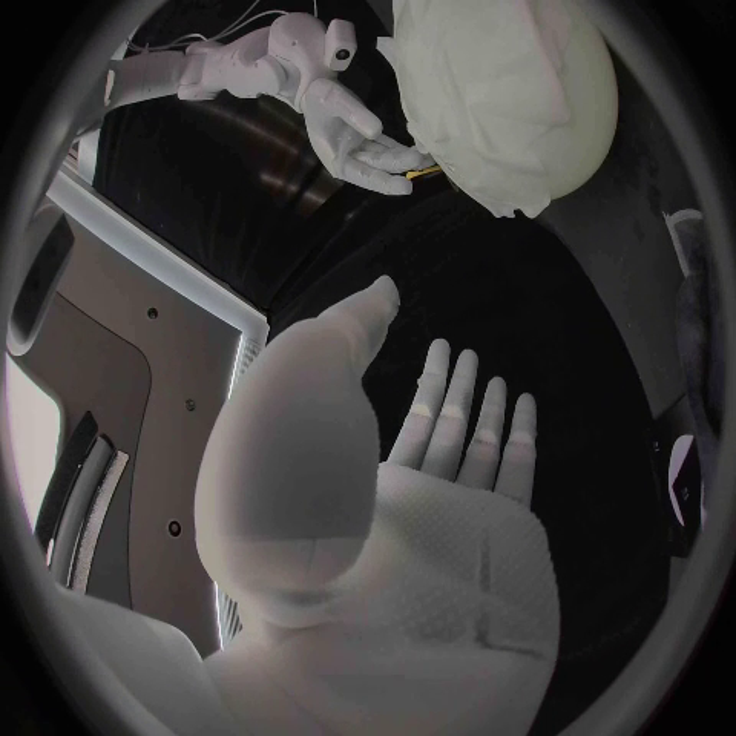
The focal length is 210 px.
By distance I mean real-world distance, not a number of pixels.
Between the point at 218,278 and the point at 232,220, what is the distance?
17.04 inches

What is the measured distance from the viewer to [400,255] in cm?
83.1

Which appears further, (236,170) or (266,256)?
(266,256)

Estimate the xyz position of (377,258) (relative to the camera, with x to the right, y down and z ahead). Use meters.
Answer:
(0.037, -0.422, 0.921)

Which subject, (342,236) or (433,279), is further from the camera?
(342,236)

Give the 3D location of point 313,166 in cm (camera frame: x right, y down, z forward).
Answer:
(-30.2, -87.6, 88.5)

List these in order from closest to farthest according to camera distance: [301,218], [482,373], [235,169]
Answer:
1. [482,373]
2. [235,169]
3. [301,218]

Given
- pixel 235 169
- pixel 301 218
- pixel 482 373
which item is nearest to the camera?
pixel 482 373

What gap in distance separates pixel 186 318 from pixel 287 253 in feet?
2.526

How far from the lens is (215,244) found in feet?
3.511

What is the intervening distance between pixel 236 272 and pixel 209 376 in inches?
24.85

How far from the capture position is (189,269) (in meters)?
1.056

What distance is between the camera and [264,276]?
4.441ft

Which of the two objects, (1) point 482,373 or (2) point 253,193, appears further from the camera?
(2) point 253,193

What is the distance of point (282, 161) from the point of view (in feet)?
2.715

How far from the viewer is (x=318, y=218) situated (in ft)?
3.657

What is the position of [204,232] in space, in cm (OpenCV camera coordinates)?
(-106.6, -71.6, 97.6)

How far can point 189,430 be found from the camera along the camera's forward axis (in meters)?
0.969

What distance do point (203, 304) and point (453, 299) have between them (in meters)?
1.515

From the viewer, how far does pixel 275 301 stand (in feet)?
4.967

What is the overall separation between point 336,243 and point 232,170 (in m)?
0.709

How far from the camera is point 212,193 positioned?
2.700 feet

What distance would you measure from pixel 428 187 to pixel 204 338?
59.72 inches
